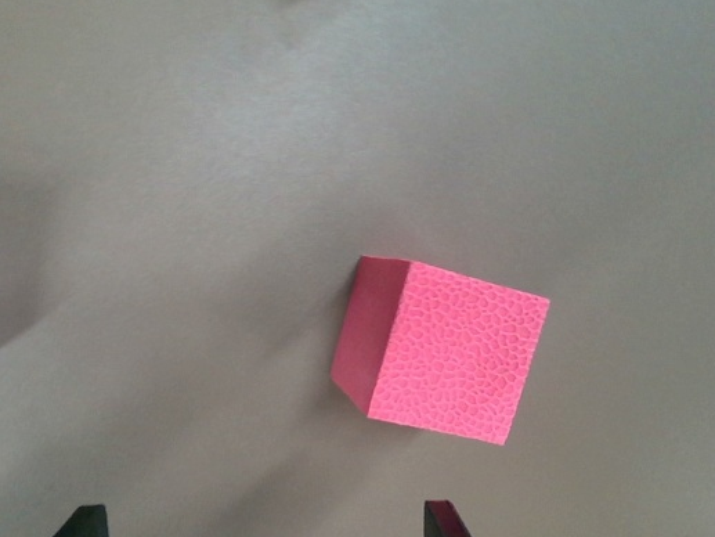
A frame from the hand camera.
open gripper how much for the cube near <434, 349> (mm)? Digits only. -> 81
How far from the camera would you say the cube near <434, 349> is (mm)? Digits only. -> 201
